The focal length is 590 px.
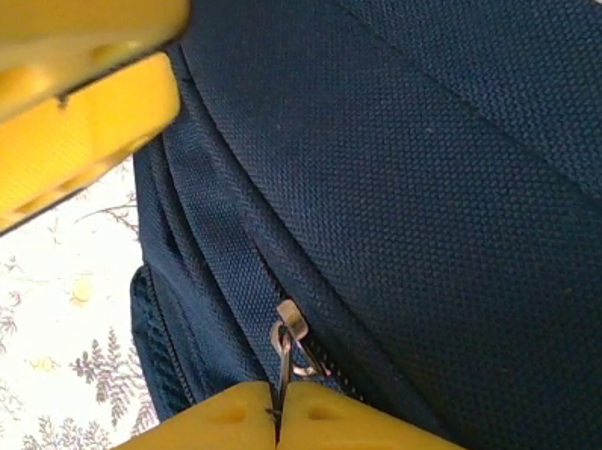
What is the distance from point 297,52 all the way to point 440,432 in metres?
0.066

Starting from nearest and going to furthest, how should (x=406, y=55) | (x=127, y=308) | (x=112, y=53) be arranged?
(x=112, y=53) → (x=406, y=55) → (x=127, y=308)

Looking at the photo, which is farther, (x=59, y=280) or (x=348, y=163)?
(x=59, y=280)

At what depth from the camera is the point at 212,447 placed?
0.073m

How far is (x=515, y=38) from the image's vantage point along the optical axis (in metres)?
0.080

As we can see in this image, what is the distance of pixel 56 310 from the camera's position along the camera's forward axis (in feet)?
0.948

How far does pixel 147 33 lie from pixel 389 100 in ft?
0.124

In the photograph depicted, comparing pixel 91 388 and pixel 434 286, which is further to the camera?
pixel 91 388

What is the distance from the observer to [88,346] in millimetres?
280

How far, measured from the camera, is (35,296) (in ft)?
0.971

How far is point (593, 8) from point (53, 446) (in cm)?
29.7

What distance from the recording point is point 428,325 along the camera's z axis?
81 millimetres

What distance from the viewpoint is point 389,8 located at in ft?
0.306

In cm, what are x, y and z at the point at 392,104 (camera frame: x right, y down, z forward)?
(1.4, -1.8, 8.9)

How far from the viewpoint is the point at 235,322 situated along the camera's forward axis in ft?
0.353

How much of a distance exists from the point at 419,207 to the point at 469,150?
0.40 inches

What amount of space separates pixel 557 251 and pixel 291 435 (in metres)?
0.040

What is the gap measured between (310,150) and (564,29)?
0.132ft

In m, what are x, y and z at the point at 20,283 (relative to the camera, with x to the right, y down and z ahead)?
(-0.146, 0.030, 0.301)

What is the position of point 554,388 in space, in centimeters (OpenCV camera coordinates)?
(3.0, 2.0, 7.3)

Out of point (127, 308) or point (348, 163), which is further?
point (127, 308)

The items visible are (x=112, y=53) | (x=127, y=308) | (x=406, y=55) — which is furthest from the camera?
(x=127, y=308)

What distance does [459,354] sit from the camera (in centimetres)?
7.9
